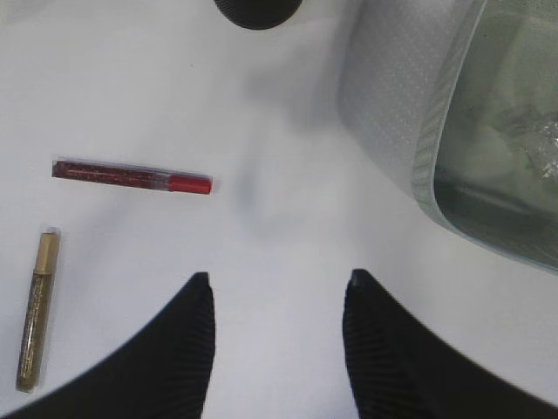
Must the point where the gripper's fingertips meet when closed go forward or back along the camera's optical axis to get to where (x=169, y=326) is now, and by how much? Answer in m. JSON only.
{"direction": "back", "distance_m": 0.034}

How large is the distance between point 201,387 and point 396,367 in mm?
50

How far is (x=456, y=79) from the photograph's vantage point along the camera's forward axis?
256 millimetres

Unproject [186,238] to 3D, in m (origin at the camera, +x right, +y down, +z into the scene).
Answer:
(-0.079, 0.037, 0.354)

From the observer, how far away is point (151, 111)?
35.6cm

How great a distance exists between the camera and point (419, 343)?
81 millimetres

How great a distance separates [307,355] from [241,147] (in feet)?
0.584

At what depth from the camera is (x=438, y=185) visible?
1.129ft

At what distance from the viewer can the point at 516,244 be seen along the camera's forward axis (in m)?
0.331

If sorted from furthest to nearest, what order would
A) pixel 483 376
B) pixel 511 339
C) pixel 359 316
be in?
pixel 511 339, pixel 359 316, pixel 483 376

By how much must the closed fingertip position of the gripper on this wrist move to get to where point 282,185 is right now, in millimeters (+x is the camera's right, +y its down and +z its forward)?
(2, -32, 230)

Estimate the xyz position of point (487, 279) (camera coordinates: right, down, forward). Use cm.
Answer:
(16.4, 6.8, 34.3)

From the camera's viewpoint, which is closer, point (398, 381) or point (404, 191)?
point (398, 381)

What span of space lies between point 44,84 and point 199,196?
160 mm

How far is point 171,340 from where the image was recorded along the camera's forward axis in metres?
0.083

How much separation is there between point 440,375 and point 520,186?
0.318 m

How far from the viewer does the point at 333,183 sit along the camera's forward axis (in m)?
0.349

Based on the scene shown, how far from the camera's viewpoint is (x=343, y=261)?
0.348 m

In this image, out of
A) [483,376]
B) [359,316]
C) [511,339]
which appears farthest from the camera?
[511,339]

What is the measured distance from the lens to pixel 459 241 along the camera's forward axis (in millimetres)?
344

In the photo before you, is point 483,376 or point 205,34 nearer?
point 483,376

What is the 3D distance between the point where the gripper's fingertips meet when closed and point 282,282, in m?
0.234

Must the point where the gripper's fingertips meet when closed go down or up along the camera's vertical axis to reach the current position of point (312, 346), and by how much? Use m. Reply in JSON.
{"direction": "down", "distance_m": 0.099}

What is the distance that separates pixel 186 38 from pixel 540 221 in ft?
1.053

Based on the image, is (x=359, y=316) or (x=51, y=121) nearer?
(x=359, y=316)

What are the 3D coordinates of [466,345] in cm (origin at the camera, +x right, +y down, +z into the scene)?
(14.7, 12.0, 34.3)

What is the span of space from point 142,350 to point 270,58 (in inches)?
12.14
